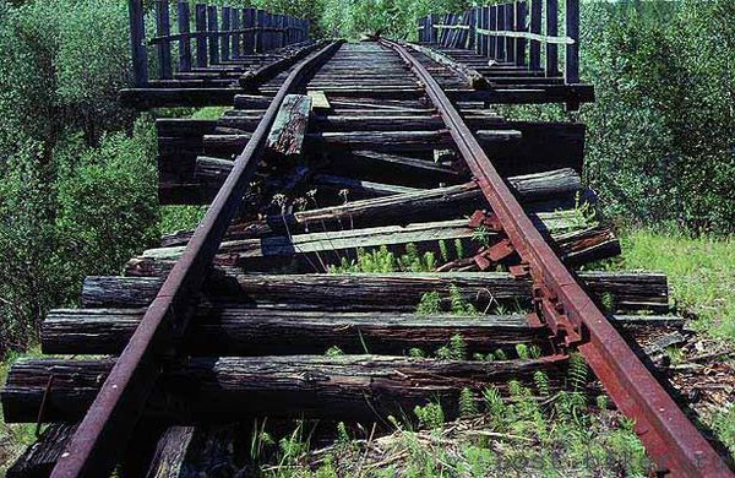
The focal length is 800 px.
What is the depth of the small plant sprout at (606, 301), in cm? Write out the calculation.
Endpoints: (605, 291), (611, 313)
Physical span ≈ 8.5 cm
Span in the image = √((611 - 605)² + (313 - 291)²) = 23 px
Depth = focal length · physical span / span in the image = 800 · 8.5 / 23 = 295.7 cm
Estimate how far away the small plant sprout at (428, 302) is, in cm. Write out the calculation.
Endpoints: (416, 308), (441, 308)
Physical span ≈ 9.7 cm
Span in the image = 441 - 416 = 25 px
Depth = focal length · physical span / span in the image = 800 · 9.7 / 25 = 310.4 cm
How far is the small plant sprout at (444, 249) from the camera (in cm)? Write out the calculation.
Endpoints: (441, 239), (447, 261)
Physical span ≈ 10.7 cm
Span in the image = √((447 - 441)² + (261 - 239)²) = 23 px
Depth = focal length · physical span / span in the image = 800 · 10.7 / 23 = 372.2 cm
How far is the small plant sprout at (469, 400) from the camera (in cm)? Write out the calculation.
Endpoints: (465, 387), (470, 417)
Physical span ≈ 9.0 cm
Span in the image = √((470 - 465)² + (417 - 387)²) = 30 px
Depth = focal length · physical span / span in the image = 800 · 9.0 / 30 = 240.0 cm
